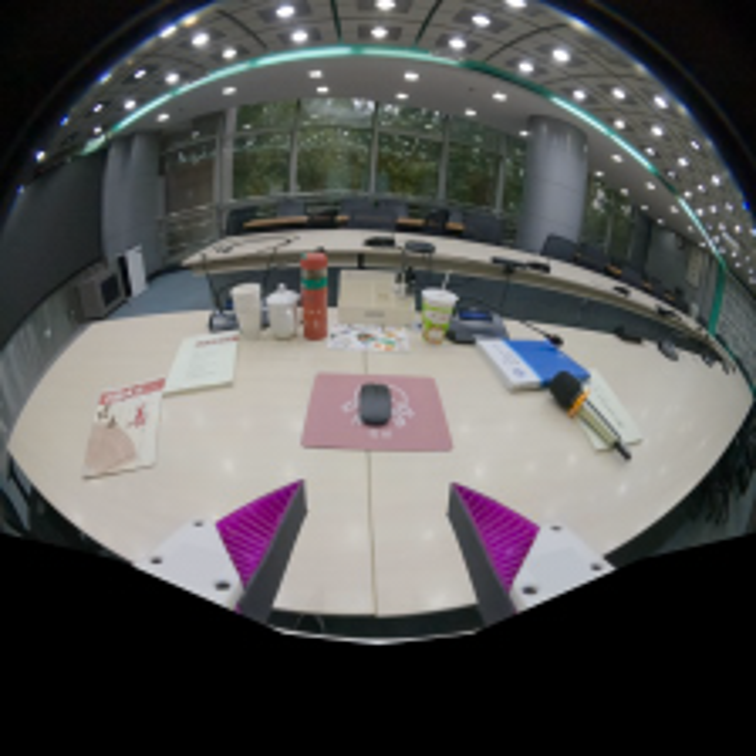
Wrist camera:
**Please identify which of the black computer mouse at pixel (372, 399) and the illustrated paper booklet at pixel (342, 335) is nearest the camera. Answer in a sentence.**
Of the black computer mouse at pixel (372, 399) and the illustrated paper booklet at pixel (342, 335), the one in front from the camera's view is the black computer mouse.

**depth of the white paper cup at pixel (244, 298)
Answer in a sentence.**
The white paper cup at pixel (244, 298) appears at a camera distance of 67.6 cm.

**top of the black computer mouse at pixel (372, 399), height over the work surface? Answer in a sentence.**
The top of the black computer mouse at pixel (372, 399) is 1.7 cm above the work surface.

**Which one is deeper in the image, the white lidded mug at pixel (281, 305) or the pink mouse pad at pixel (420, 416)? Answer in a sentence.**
Comparing the pink mouse pad at pixel (420, 416) with the white lidded mug at pixel (281, 305), the object at greater depth is the white lidded mug.

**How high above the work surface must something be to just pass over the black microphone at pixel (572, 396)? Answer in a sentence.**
Measured up from the work surface, the highest point of the black microphone at pixel (572, 396) is at 6.9 cm.

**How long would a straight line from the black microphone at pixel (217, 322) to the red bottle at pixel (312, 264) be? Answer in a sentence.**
distance from the black microphone at pixel (217, 322) to the red bottle at pixel (312, 264) is roughly 35.6 cm

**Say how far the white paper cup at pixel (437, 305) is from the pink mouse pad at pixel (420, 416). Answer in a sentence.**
The direct distance between the white paper cup at pixel (437, 305) and the pink mouse pad at pixel (420, 416) works out to 30.2 cm.

